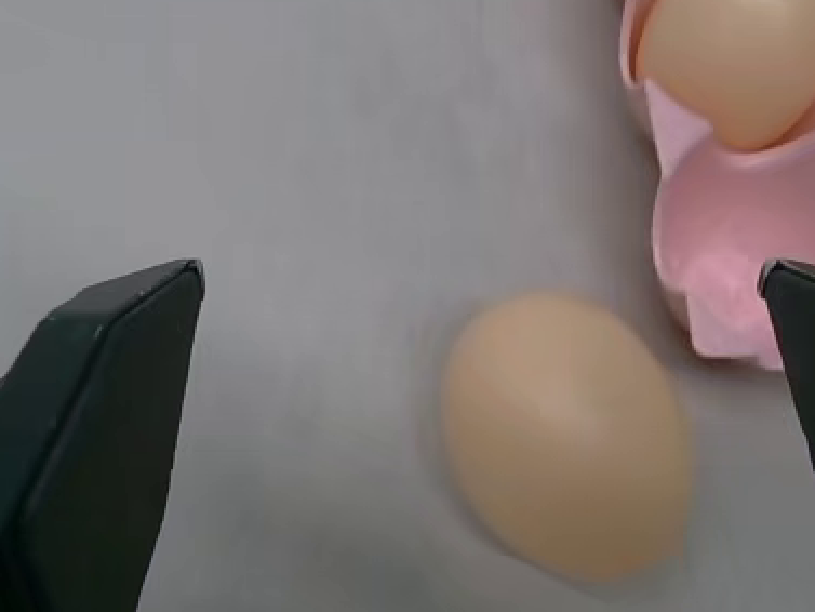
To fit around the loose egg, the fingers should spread 4.4 cm.
